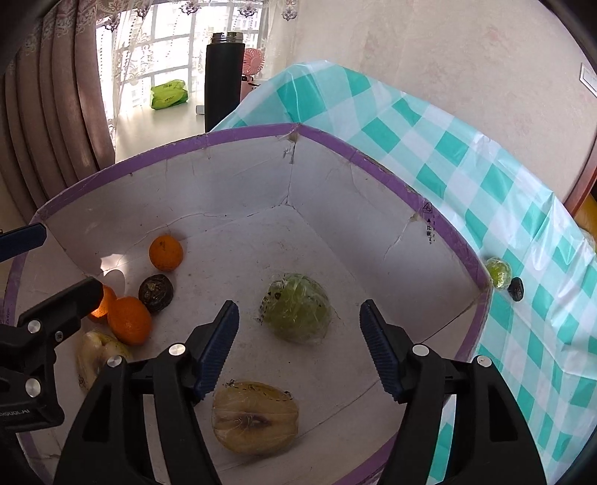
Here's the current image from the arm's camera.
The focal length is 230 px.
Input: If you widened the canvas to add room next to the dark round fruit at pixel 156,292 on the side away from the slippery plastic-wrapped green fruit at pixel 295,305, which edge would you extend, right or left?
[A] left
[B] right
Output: [A] left
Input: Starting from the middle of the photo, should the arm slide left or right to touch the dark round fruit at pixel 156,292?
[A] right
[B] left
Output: [B] left
